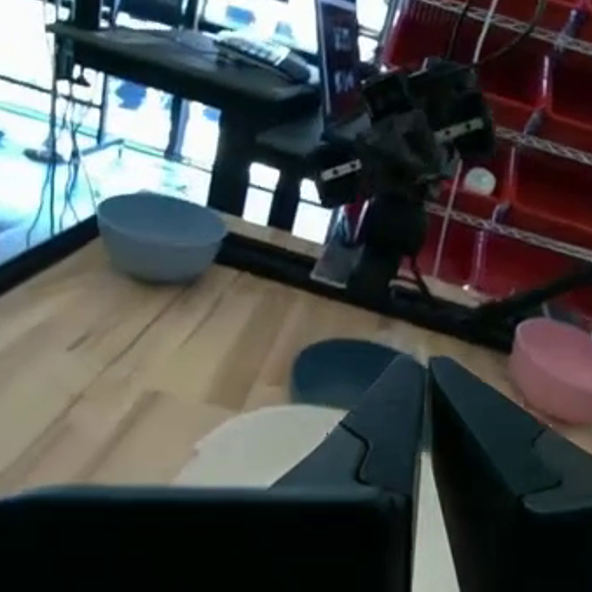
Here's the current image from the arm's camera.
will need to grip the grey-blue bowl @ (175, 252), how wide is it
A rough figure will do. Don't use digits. Thirteen centimetres.
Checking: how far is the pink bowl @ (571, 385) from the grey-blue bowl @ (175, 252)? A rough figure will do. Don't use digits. Forty-six centimetres.
